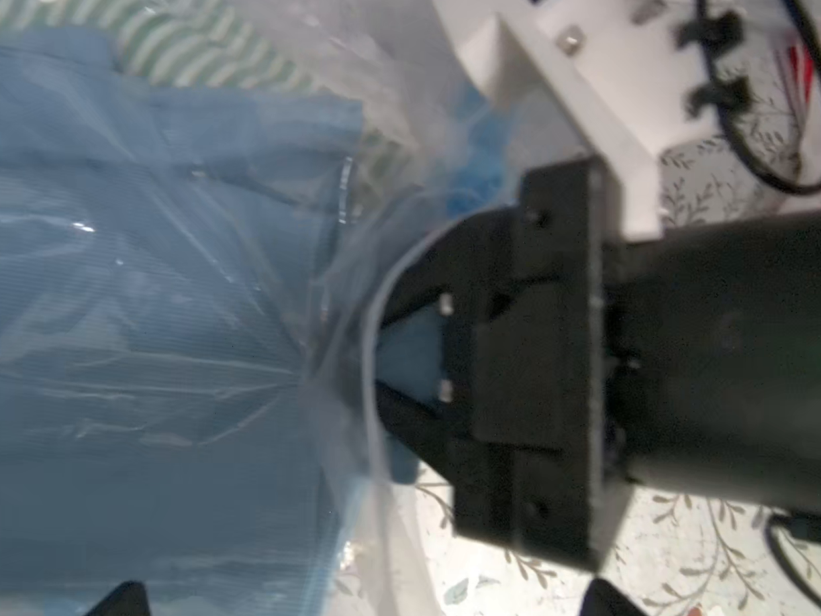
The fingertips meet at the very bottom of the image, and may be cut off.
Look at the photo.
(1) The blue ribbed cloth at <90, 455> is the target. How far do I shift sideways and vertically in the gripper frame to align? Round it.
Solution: left 11 cm; down 3 cm
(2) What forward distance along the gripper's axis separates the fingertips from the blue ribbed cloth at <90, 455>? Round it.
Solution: about 8 cm
